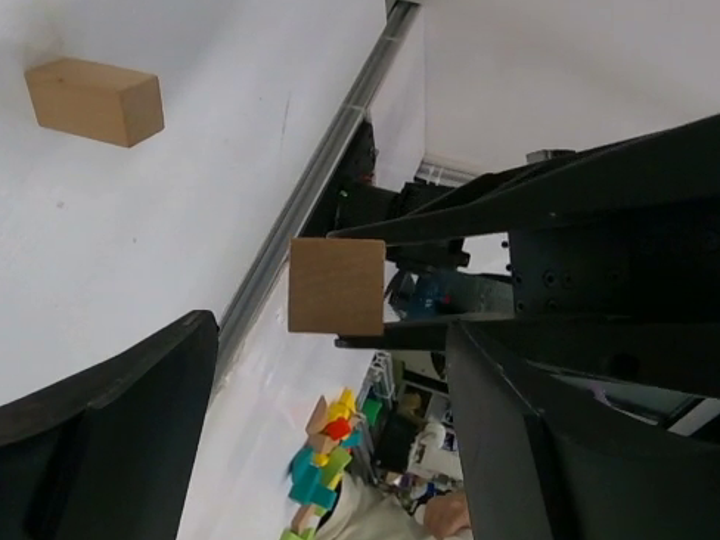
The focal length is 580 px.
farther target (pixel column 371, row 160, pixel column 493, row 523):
pixel column 371, row 160
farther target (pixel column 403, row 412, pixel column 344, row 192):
pixel column 403, row 412
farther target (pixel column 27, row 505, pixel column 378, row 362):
pixel column 378, row 362
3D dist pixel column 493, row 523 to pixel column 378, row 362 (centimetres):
93
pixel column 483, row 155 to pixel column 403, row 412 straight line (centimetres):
55
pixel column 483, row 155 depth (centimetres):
89
